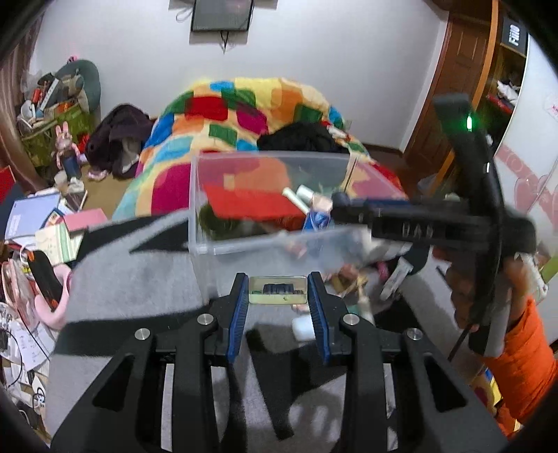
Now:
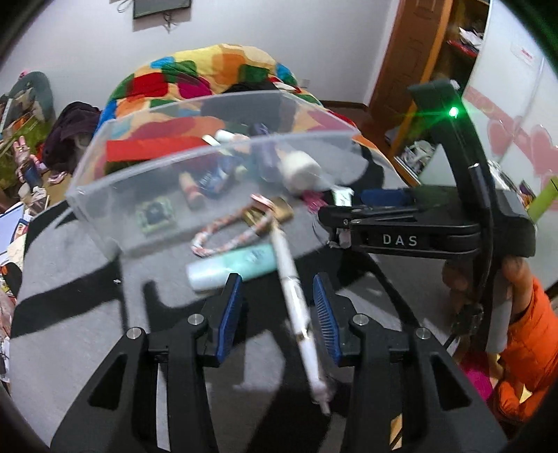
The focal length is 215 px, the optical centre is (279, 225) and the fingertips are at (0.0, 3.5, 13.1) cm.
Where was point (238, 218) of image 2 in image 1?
[327, 281]
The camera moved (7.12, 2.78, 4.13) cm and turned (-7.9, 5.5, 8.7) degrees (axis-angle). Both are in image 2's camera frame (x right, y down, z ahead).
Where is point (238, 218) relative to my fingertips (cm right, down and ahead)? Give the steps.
Match in image 1: (327, 281)
Lens distortion: small
With the camera's turn undone = (327, 281) rotated by (7.9, -5.5, -8.7) degrees = (310, 244)
Parallax in x = 310 - 238 = 72 px
Pixels from centre = 310 - 279 = 31 px
Depth = (focal length * move right - pixels from centre * move ahead) / parallax = (215 * 7.12 - 31 * 4.13) / 72 = (1530.8 - 128.03) / 72 = 1402.77 / 72 = 19.5 cm
Right of the camera = (x - centre x) * depth / focal length = (238 - 279) * 19.5 / 215 = -3.7 cm
Down from the camera = (y - centre y) * depth / focal length = (218 - 225) * 19.5 / 215 = -0.6 cm
Offset = (right, down, depth) - fingertips = (-3.7, -0.6, 19.5) - (0.0, 3.5, 13.1) = (-3.7, -4.1, 6.4) cm
Between the fingers? no
